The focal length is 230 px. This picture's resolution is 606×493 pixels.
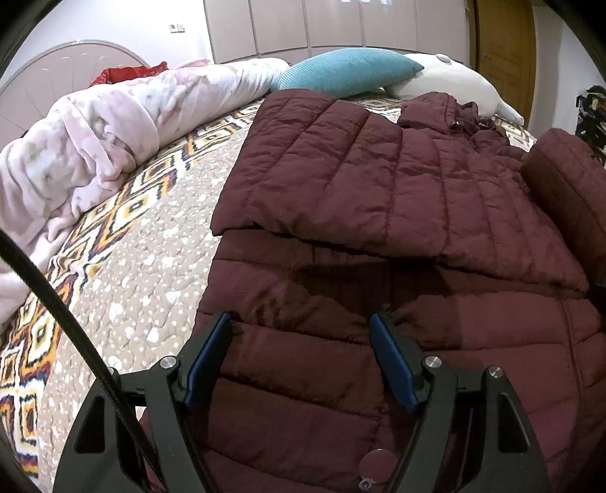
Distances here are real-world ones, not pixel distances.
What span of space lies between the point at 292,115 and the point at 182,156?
324 mm

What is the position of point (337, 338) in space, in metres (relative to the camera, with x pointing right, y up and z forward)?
(0.017, -0.040, 0.105)

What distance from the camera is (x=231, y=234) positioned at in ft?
0.482

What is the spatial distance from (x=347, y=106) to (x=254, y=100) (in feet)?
2.233

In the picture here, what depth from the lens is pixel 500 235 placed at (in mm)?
115

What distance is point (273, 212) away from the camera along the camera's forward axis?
13.0cm

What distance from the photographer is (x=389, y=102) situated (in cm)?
53.3

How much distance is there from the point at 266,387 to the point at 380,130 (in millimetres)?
199

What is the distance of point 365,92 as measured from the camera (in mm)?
595

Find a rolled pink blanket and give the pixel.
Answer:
(94,144)

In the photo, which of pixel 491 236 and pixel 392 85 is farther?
pixel 392 85

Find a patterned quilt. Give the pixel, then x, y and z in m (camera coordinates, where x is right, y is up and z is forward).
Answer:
(125,265), at (-0.166, -0.011, 0.174)

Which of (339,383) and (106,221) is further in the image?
(106,221)

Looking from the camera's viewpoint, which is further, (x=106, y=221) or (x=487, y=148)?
(x=106, y=221)

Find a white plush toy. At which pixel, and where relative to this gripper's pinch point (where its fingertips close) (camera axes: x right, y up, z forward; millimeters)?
(447, 79), offset (422, 538, 301)

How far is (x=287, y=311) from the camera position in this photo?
0.113m

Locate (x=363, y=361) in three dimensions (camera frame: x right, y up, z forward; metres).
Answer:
(0.028, -0.049, 0.095)

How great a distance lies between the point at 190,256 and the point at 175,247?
0.076ft

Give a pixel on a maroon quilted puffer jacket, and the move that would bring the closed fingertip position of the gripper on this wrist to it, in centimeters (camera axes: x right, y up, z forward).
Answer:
[378, 197], offset (4.6, 6.8, -0.1)

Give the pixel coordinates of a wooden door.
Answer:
[503, 45]

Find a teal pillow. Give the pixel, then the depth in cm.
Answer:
(349, 72), 45.9 cm

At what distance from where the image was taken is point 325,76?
0.465 meters

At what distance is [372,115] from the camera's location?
18.6cm
